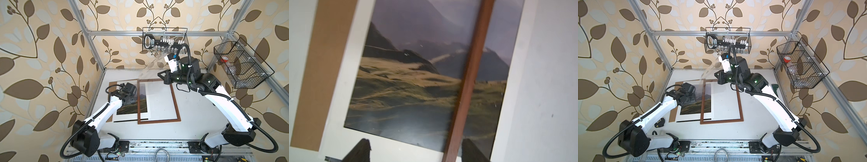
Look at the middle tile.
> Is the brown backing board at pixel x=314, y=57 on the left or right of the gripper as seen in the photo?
Left.
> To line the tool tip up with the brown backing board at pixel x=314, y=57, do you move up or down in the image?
Up.
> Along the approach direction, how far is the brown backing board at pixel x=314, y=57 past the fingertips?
Around 14.8 cm.
